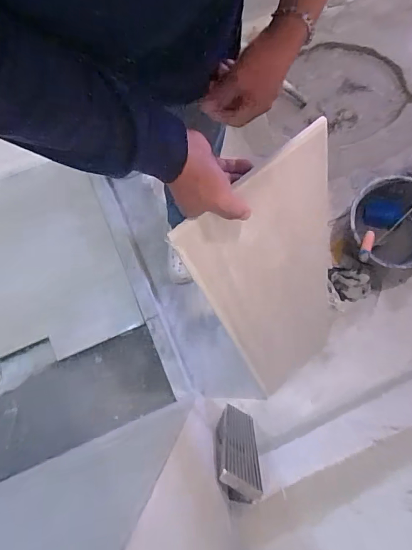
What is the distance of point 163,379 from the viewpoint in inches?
44.87

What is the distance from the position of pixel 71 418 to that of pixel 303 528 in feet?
2.472

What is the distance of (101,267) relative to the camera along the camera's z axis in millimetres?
1277

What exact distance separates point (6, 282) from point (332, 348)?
1003 millimetres

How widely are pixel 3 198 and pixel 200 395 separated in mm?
858

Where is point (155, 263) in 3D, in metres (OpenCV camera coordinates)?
(-0.155, -0.041, 1.228)

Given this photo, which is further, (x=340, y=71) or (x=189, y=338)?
(x=340, y=71)

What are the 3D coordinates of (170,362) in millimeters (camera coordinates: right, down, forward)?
(-99, 243, 1130)

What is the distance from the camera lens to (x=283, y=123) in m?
1.273

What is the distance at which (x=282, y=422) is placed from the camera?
3.663ft

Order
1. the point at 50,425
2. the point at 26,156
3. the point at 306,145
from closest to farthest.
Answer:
the point at 306,145 → the point at 50,425 → the point at 26,156

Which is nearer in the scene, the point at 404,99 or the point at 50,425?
the point at 50,425

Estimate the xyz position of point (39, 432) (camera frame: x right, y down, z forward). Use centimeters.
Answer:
(-46.0, 43.2, 112.8)

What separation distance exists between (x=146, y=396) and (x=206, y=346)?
0.713 feet

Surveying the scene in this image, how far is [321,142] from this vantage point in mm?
470

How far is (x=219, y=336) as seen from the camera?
1.127 m

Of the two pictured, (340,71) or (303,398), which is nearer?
(303,398)

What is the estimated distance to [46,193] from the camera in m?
1.278

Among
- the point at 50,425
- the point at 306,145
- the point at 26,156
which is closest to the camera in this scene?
the point at 306,145

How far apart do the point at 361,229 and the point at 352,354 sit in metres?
0.368

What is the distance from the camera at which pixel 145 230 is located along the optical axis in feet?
4.105

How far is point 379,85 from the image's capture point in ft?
4.190

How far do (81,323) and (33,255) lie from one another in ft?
0.860
